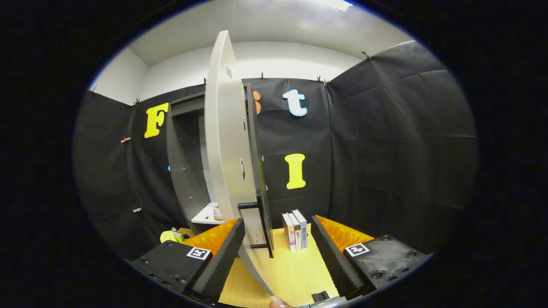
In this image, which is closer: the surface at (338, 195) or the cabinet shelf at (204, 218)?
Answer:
the cabinet shelf at (204, 218)
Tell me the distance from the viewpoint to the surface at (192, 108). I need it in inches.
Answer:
roughly 18.1 inches
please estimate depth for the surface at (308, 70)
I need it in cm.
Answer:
roughly 103.5 centimeters
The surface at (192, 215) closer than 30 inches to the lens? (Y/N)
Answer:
Y
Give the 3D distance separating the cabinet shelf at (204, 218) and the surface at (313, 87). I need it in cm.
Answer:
roughly 127.4 centimeters
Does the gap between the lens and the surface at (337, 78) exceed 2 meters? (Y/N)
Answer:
N
